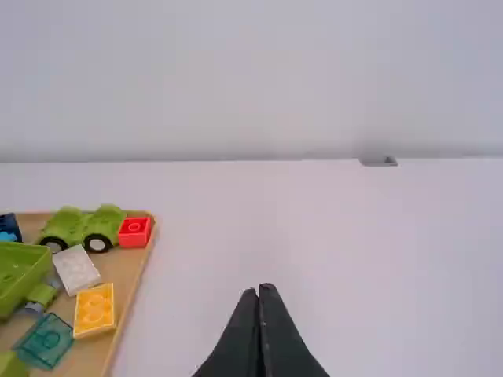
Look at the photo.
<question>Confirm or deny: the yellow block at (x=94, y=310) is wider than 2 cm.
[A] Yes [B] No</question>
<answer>[A] Yes</answer>
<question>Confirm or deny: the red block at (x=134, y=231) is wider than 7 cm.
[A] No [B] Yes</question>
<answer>[A] No</answer>
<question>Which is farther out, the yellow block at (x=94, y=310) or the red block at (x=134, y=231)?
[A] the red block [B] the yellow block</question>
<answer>[A] the red block</answer>
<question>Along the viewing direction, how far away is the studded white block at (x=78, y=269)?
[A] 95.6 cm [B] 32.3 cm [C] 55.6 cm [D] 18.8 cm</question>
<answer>[B] 32.3 cm</answer>
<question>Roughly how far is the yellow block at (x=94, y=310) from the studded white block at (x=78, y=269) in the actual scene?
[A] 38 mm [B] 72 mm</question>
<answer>[B] 72 mm</answer>
